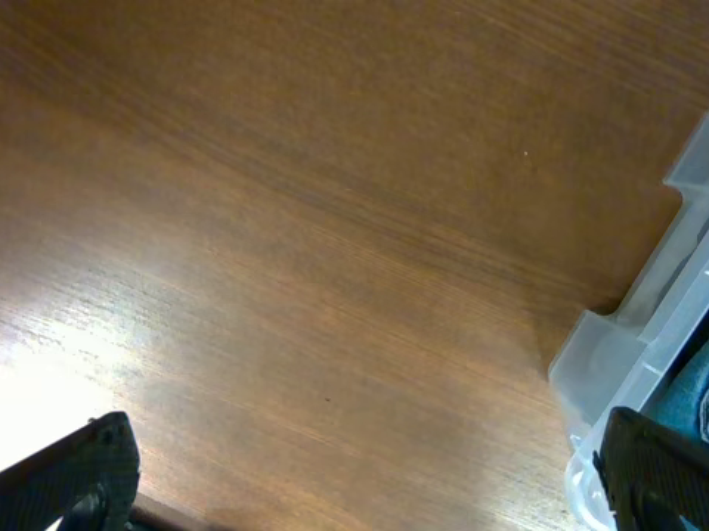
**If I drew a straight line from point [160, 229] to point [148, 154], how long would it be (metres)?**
My estimate is 0.060m.

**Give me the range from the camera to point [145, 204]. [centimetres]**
Around 39.1cm.

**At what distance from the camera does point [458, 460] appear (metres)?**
Around 0.386m.

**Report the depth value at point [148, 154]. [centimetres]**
Around 38.3cm.

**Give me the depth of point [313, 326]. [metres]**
Estimated at 0.386m.

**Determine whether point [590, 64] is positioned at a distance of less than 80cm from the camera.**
yes

